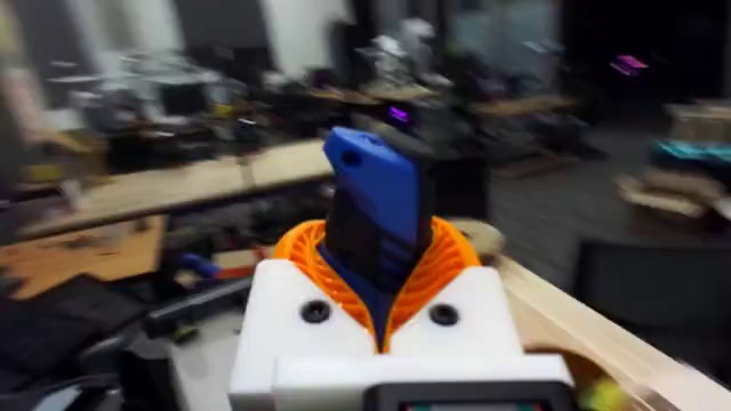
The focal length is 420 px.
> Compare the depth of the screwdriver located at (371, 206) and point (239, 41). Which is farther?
point (239, 41)
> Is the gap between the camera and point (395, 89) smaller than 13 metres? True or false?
true
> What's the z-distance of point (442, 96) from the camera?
approximately 4.85 metres
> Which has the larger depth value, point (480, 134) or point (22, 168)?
point (480, 134)
